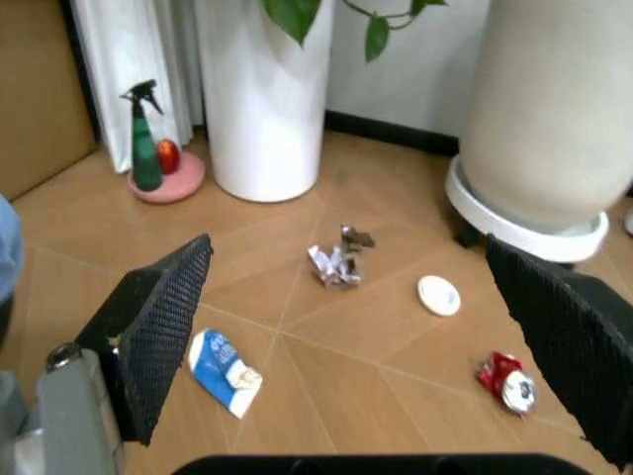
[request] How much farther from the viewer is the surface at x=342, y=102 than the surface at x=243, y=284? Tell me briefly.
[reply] 21.3 inches farther.
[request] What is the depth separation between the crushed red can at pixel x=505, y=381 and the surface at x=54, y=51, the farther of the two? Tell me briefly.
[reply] by 12.8 inches
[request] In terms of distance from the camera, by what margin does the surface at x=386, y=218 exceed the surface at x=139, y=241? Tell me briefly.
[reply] Close to 5.6 inches.
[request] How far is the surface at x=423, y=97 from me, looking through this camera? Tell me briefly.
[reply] Roughly 46.0 inches.
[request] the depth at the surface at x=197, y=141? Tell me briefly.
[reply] Somewhere near 45.1 inches.
